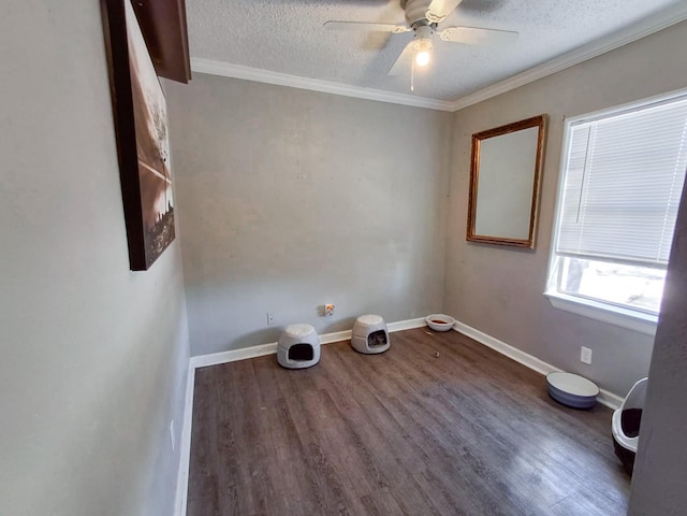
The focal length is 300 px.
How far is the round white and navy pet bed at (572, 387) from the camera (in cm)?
217.2
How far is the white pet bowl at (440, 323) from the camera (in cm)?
348.1
